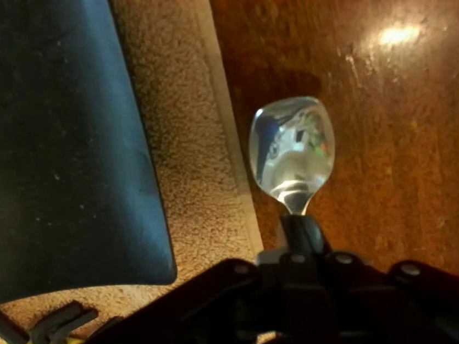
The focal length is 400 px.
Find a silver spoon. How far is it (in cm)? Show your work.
Location: (291, 136)
Edges: (249, 155), (334, 155)
Span in pixels = 334 − 249 = 85 px
Real span ≈ 3.7 cm
Distance = focal length × real span / span in pixels = 400 × 3.7 / 85 = 17.4 cm
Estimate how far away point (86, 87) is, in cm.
15.8
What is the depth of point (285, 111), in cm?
16.0
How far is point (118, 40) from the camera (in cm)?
14.7
